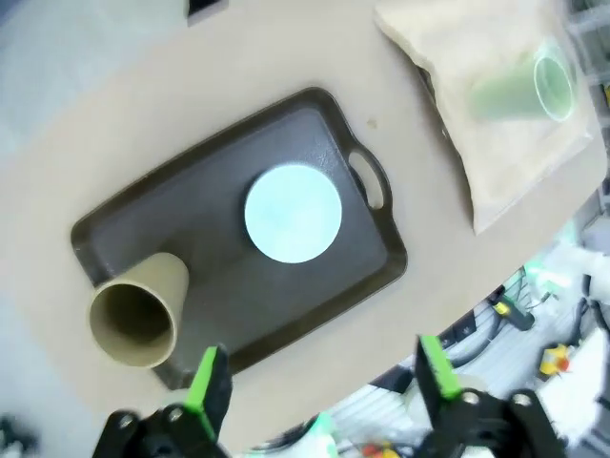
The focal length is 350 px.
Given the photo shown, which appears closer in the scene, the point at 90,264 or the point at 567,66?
the point at 90,264

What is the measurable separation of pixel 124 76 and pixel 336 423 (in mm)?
770

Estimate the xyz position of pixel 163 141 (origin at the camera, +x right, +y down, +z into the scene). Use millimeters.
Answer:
(-177, -118, 405)

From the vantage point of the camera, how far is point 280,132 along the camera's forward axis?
0.43 metres

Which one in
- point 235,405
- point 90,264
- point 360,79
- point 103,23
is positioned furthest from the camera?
point 103,23

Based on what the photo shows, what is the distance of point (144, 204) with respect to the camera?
0.41 metres

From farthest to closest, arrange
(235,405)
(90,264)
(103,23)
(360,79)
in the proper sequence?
1. (103,23)
2. (235,405)
3. (360,79)
4. (90,264)

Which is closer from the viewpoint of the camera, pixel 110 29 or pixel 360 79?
pixel 360 79

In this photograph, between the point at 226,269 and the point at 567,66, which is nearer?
the point at 226,269

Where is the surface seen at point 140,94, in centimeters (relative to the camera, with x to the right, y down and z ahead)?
(-20.9, -18.0, 38.7)

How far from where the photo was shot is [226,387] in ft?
0.40

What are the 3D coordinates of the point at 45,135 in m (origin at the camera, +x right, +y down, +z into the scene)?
(-0.352, -0.135, 0.367)

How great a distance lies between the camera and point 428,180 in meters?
0.49

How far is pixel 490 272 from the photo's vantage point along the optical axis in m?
0.54

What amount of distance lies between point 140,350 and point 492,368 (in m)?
0.85

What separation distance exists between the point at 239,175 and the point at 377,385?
0.54 metres

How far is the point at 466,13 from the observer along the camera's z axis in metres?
0.43

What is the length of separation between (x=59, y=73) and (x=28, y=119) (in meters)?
0.23

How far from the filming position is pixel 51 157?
374mm

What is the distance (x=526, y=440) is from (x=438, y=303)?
0.50 m

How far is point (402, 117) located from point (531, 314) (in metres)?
0.63

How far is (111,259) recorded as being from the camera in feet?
1.35

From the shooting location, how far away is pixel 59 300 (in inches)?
15.93
